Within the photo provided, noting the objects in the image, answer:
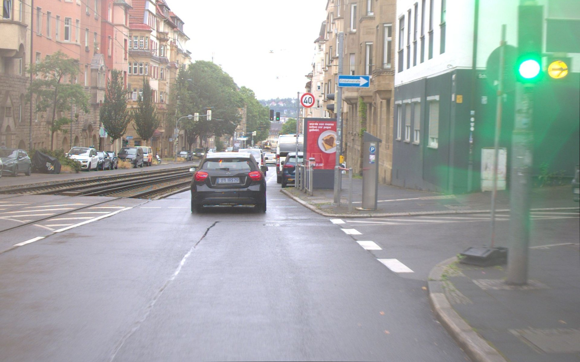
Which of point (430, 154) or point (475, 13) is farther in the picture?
point (430, 154)

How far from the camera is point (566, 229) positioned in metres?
18.2

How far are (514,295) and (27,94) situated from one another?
6374cm

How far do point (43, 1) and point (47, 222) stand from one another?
5762 centimetres

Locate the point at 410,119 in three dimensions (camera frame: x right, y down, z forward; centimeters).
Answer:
(487, -228, 4110)

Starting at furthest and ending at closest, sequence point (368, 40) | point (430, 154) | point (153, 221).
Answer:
1. point (368, 40)
2. point (430, 154)
3. point (153, 221)

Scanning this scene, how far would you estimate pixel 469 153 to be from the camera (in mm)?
26696

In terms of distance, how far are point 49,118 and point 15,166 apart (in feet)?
82.6

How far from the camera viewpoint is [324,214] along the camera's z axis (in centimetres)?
2317

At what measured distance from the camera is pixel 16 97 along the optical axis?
6735cm

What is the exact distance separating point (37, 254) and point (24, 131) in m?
56.6

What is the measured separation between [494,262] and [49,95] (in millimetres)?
67924

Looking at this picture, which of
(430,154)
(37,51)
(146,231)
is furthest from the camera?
(37,51)

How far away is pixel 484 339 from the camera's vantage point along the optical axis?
325 inches

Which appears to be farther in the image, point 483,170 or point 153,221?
point 483,170

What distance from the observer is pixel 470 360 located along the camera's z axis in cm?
797

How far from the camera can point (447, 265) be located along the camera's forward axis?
13.2 metres

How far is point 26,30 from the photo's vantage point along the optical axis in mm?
66628

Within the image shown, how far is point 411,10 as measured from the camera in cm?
4109

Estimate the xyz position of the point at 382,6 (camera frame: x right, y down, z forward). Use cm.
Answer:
(497, -896, 5448)

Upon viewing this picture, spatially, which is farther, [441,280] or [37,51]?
[37,51]

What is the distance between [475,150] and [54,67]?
45298 millimetres

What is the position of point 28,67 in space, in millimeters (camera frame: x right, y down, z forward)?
(-17756, -7482, 70767)
